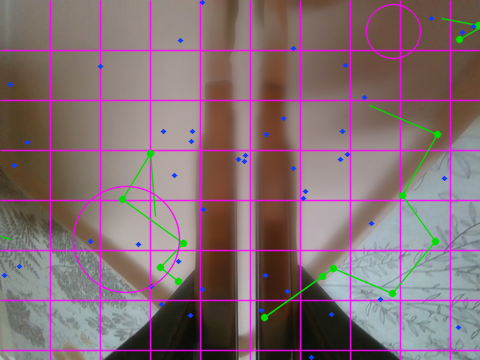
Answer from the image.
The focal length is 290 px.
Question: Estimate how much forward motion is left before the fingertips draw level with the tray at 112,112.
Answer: Looking down the gripper's axis, the fingertips are behind the tray at 112,112 by 11 cm.

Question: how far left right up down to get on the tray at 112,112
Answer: The gripper is lined up with the tray at 112,112 once it moves 8 cm to the left and 3 cm up.

